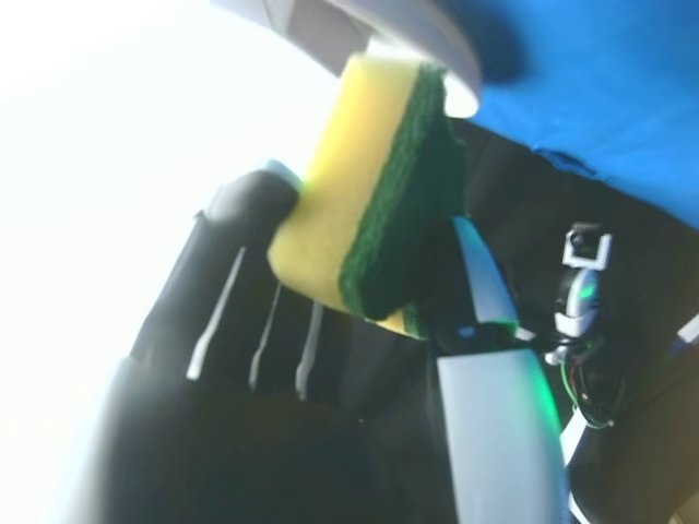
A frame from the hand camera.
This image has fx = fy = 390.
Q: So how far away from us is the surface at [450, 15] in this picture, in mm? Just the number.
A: 144
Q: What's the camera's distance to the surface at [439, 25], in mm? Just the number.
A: 142
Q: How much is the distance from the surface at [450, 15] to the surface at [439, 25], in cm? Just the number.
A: 0.8
